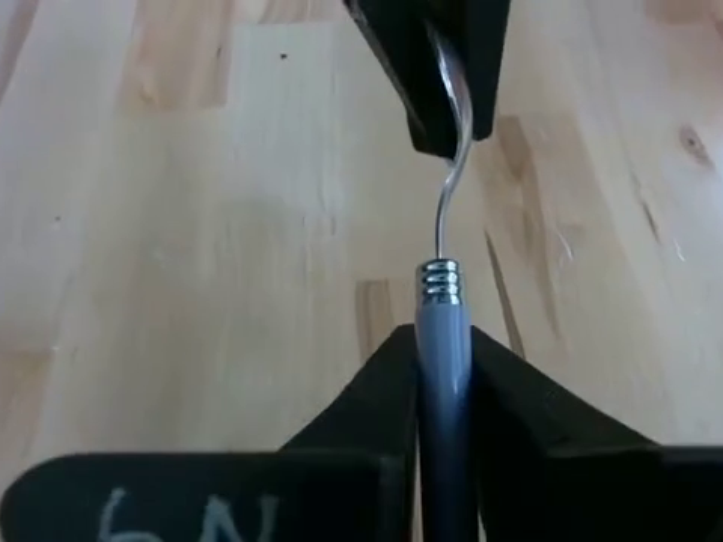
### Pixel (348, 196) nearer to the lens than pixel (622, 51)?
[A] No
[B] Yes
B

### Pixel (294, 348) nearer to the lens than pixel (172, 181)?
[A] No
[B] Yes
B

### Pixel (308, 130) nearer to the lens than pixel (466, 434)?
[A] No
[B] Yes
A

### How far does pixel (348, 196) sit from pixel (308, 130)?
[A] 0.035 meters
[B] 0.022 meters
A

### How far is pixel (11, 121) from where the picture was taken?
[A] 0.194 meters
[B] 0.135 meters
A

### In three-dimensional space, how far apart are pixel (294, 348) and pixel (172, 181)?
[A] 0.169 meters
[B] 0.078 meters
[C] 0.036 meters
B

